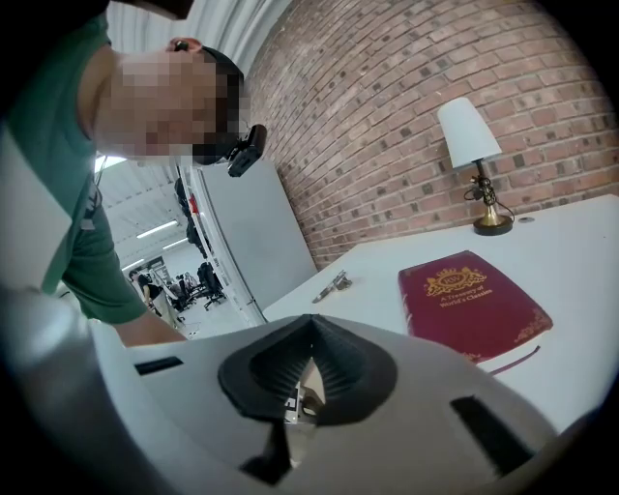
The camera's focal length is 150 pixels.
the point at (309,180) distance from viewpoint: 88.5 cm
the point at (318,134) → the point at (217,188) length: 64.8 cm
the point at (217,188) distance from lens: 72.4 cm
